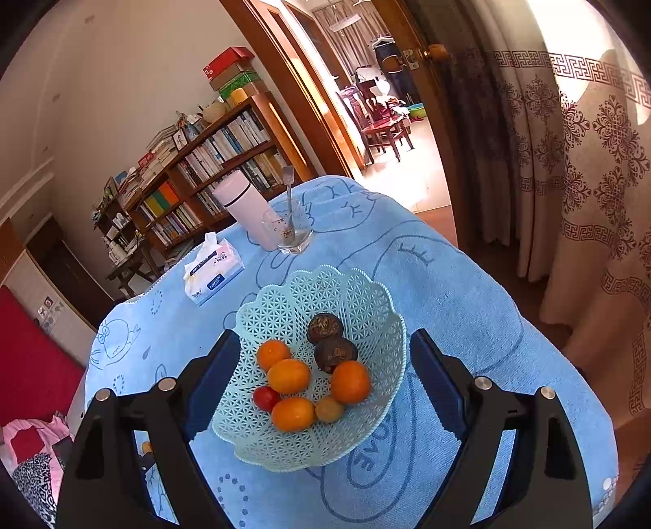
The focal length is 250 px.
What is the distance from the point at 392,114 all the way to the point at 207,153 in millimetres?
2402

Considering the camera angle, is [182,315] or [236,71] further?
[236,71]

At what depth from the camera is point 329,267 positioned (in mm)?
276

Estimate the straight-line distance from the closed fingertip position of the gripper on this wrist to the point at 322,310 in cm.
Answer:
16.2

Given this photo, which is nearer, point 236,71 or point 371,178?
point 236,71

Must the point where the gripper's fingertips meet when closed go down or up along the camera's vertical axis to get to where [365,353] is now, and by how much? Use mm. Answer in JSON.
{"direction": "down", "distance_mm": 50}

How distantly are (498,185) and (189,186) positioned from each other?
1.810m

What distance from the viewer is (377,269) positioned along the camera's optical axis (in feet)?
0.991

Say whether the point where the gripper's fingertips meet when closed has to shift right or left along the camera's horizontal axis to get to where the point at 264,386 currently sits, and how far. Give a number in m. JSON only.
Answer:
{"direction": "left", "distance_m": 0.061}

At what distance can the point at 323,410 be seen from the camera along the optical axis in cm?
19.7

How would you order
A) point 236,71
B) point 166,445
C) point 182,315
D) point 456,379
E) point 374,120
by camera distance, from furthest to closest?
1. point 374,120
2. point 236,71
3. point 182,315
4. point 456,379
5. point 166,445

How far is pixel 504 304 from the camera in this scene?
17.6cm

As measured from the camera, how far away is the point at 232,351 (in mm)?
104

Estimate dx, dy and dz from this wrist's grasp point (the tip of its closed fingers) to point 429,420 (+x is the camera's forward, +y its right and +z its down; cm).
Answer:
(3.3, 8.5, 8.9)

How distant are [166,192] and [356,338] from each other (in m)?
1.950

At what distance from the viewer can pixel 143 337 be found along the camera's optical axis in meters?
0.483

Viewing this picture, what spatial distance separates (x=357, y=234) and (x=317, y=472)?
0.317 meters

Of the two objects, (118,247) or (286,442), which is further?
(118,247)

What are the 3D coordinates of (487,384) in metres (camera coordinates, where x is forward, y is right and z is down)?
(0.067, 0.058, 0.041)

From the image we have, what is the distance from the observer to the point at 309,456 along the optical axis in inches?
6.23

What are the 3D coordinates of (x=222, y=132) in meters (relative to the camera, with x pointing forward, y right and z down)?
(1.203, -0.574, -0.771)

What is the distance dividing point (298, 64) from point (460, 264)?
1502 mm

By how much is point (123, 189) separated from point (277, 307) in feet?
7.058

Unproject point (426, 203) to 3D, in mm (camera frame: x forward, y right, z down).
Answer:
(1719, 774, -474)

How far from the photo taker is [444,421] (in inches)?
2.68

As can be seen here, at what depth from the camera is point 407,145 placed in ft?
8.776

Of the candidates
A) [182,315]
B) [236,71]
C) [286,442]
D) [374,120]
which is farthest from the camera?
[374,120]
